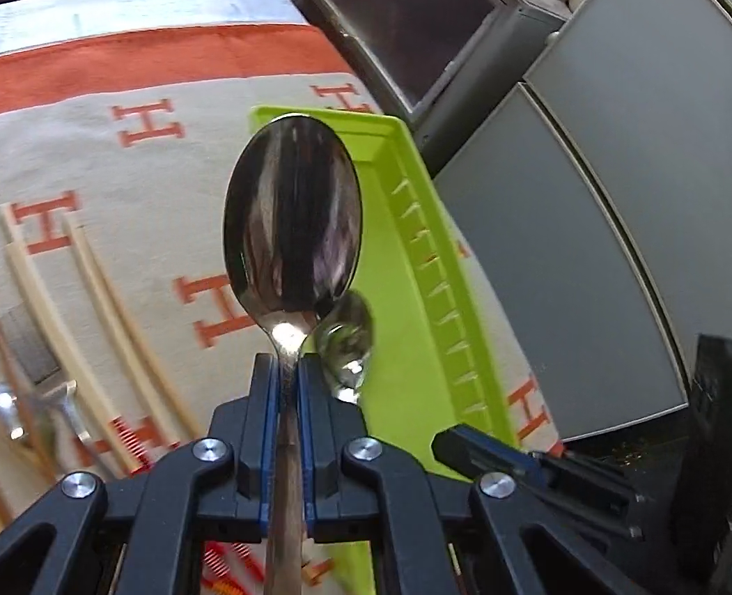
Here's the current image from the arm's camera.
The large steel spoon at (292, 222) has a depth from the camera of 12.0cm.
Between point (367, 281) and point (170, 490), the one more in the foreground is point (170, 490).
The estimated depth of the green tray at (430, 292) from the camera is 29.2cm.
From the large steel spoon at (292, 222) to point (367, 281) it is 16.9cm.
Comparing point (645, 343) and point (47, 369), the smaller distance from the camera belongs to point (47, 369).
